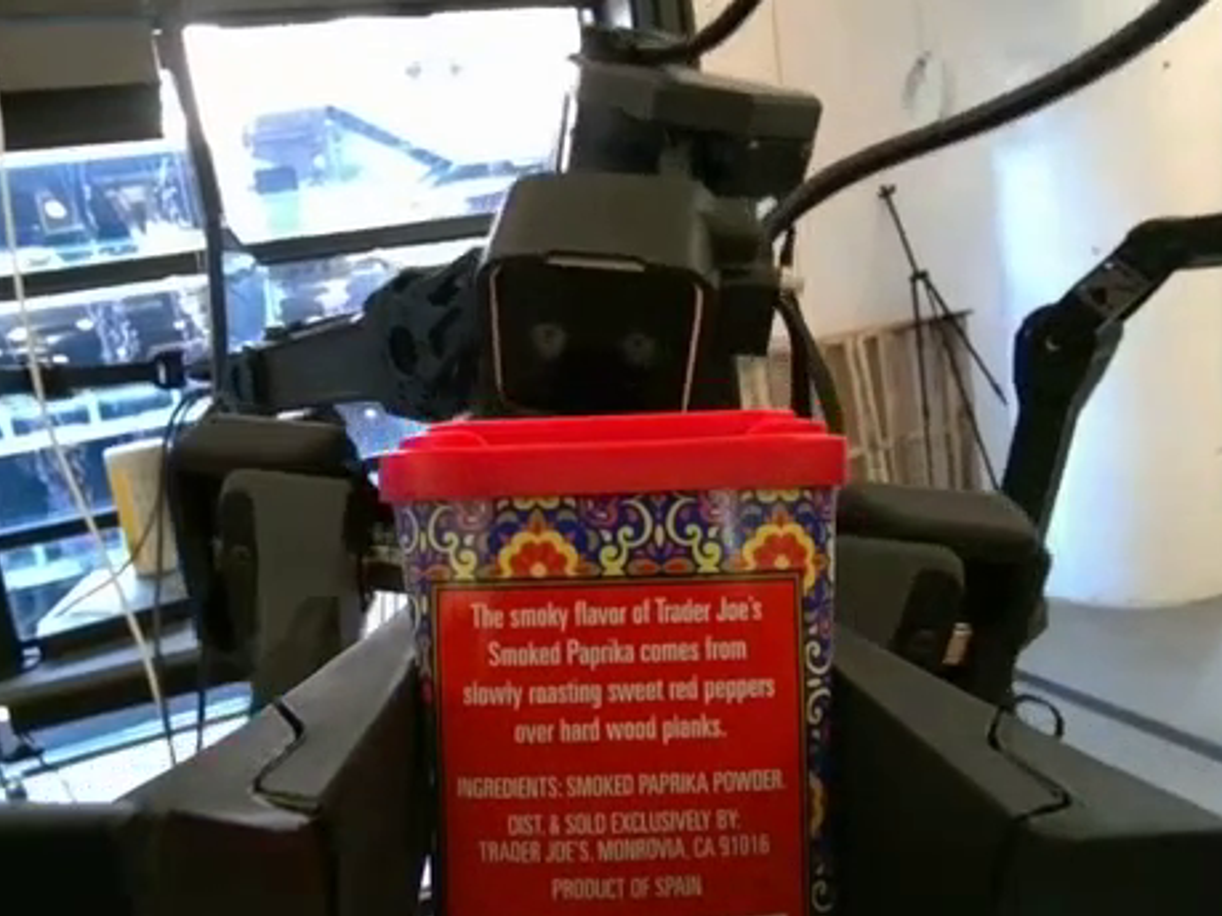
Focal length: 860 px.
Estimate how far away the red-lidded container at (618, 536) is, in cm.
8.3
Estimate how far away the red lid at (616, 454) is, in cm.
8.2
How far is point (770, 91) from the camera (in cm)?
22.2
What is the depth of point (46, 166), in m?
2.80
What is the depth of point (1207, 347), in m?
2.79
